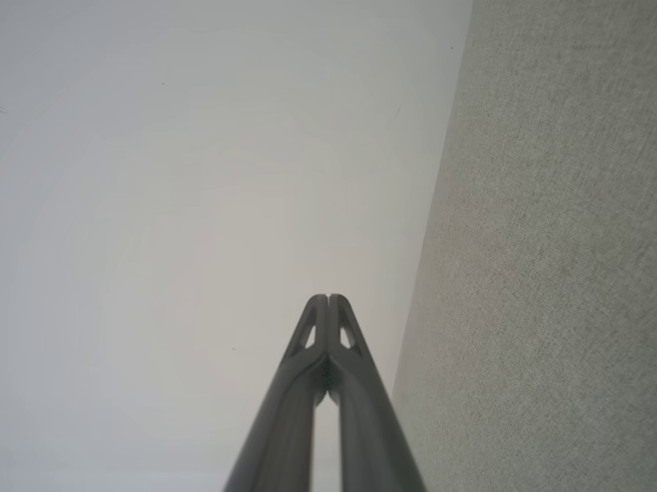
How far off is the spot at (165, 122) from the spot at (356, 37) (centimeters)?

29.5 centimeters

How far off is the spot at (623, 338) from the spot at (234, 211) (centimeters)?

49.3 centimeters

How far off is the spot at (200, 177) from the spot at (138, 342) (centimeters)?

33.8 centimeters

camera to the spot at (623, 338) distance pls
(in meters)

0.136 meters

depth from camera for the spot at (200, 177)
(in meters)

0.512 meters

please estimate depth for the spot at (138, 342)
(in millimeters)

613 millimeters

